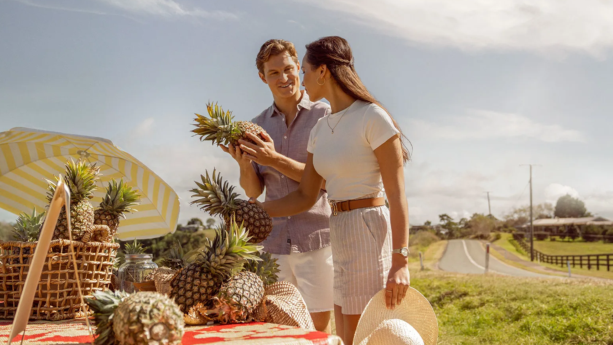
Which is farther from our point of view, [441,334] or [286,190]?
[441,334]

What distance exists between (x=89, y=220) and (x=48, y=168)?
3.94 ft

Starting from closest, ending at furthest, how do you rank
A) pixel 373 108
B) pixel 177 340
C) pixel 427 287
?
pixel 177 340, pixel 373 108, pixel 427 287

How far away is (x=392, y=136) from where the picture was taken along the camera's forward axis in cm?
230

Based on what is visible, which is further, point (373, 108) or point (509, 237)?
point (509, 237)

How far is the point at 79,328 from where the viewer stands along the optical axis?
1.56 m

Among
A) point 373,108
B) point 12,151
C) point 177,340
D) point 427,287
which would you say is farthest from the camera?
point 427,287

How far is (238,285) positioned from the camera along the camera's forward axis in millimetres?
1633

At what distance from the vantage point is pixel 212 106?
240 cm

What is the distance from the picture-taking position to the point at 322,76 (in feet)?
8.36

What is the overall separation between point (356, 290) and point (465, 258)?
40.7 m

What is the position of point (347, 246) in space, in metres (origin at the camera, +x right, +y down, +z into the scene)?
(0.19, 0.34, 2.44)

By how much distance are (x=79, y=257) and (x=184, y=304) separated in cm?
50

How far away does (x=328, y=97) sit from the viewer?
8.51 ft

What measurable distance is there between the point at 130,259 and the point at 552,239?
46346 millimetres

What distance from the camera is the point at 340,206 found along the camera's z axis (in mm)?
2469

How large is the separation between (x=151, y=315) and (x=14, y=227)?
52.6 inches

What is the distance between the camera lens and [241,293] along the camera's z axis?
5.29 ft

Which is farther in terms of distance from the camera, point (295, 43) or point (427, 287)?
point (427, 287)

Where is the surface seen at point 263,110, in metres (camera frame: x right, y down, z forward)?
(-0.30, -0.42, 3.60)

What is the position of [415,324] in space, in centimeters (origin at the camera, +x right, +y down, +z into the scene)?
(45, 63, 217)

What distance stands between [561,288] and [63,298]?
1432 centimetres

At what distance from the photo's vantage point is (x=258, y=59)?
10.6 feet
